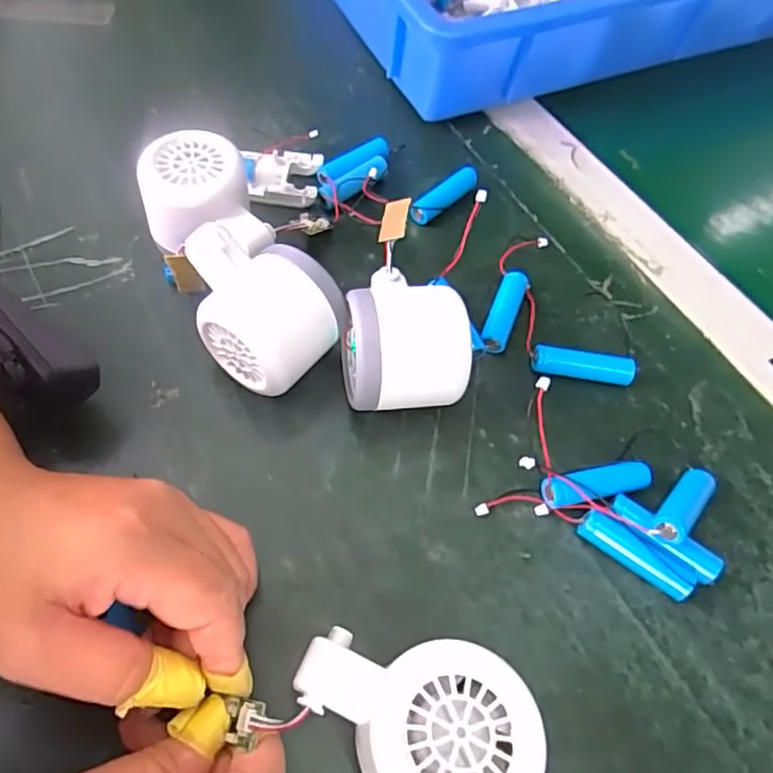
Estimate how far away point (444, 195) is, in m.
0.38
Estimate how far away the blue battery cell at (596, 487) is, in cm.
29.6
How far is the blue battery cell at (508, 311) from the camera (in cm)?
34.6
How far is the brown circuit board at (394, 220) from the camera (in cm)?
34.7
